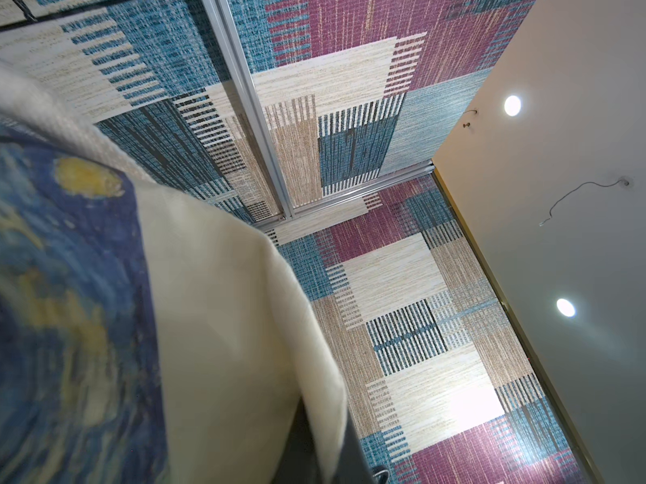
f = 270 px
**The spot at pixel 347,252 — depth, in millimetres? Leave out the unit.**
968

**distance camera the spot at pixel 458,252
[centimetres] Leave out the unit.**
94

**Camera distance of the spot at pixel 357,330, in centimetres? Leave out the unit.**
90

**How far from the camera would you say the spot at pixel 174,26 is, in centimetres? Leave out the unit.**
37

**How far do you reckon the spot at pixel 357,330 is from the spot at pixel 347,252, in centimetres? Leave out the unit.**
25

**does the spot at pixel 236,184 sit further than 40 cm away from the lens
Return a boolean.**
True

